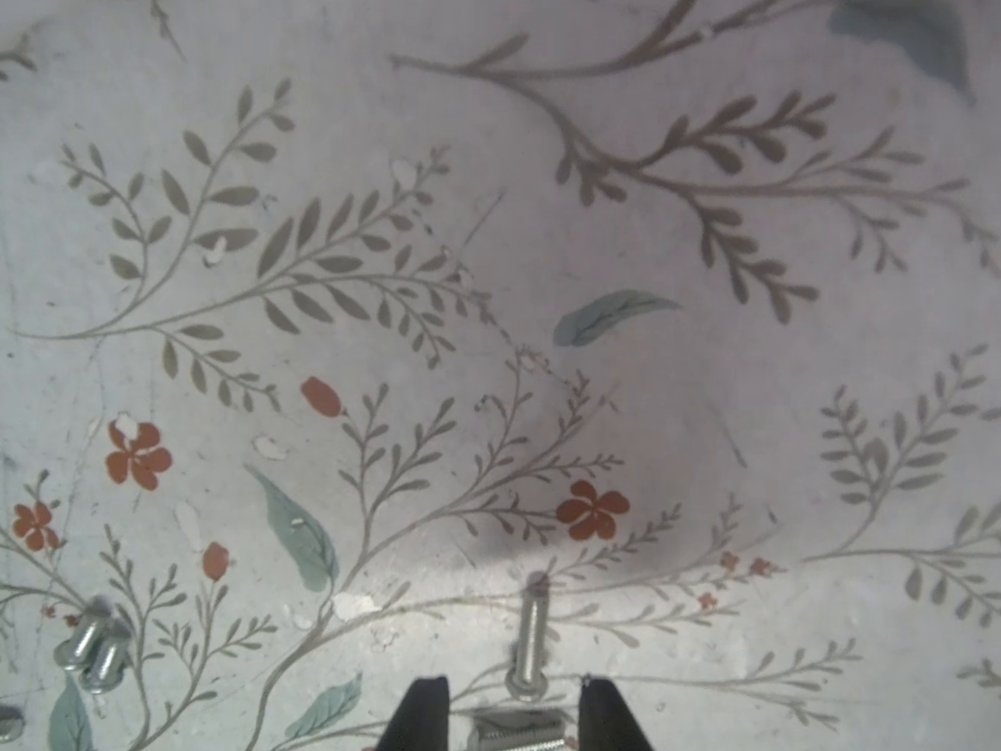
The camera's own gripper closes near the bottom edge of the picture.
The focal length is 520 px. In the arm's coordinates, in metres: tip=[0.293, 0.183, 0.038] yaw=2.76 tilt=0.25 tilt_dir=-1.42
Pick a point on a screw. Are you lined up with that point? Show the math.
Screw: pixel (525, 678)
Going straight down, the gripper lands at: (528, 614)
Offset right in the picture ≈ -0.001 m
Offset up in the picture ≈ -0.017 m
Picture right, in the arm's axes = (cos(yaw), sin(yaw)) = (cos(2.76), sin(2.76)) = (-0.928, 0.372)
Picture up, in the arm's axes = (-sin(yaw), cos(yaw)) = (-0.372, -0.928)
Move = offset right × picture right + offset up × picture up = -0.001 × (-0.928, 0.372) + (-0.017) × (-0.372, -0.928) = (0.007, 0.015) m
Goal = tip + move = (0.293, 0.183) + (0.007, 0.015) = (0.300, 0.198) m
Length of the move = √(0.007² + 0.015²) = 0.017 m
Lined up (within 0.02 m)? 0.017 < 0.02, so yes
